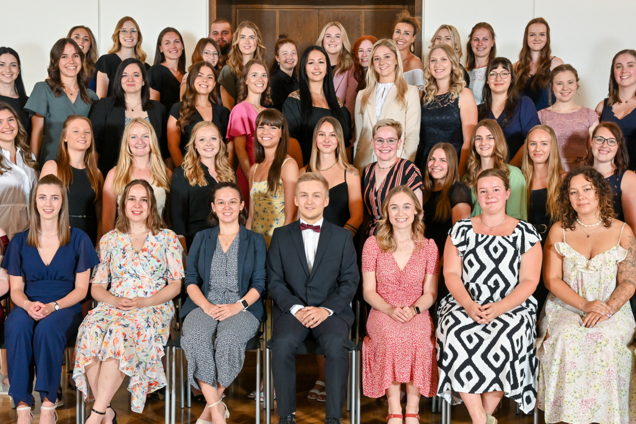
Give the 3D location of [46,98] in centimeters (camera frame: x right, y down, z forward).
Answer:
(-179, -75, 452)

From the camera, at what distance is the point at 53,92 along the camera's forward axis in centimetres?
452

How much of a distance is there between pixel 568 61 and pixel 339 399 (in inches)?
161

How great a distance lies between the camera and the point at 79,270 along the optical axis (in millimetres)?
3500

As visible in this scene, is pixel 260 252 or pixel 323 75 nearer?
pixel 260 252

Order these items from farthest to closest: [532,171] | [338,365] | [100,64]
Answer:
1. [100,64]
2. [532,171]
3. [338,365]

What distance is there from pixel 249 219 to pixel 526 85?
7.52 ft

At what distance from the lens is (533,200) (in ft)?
12.5

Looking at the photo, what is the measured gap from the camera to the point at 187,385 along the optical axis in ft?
12.8

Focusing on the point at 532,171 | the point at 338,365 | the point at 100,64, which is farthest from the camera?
the point at 100,64

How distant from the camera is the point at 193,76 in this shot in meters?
4.40

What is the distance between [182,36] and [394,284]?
3.73 meters

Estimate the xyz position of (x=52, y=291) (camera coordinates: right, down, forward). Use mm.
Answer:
(-1341, 404, 3456)

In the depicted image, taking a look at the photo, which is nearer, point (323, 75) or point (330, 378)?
point (330, 378)

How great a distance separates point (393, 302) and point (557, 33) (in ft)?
11.9

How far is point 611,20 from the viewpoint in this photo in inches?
232

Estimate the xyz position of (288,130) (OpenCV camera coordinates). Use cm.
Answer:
(-18, -49, 410)

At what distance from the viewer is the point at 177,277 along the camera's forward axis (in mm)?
3590

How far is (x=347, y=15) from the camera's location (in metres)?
6.65

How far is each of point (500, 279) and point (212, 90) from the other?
87.6 inches

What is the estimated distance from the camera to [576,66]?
5.96m

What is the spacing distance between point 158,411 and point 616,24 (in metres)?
4.91

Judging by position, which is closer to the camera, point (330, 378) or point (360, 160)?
point (330, 378)
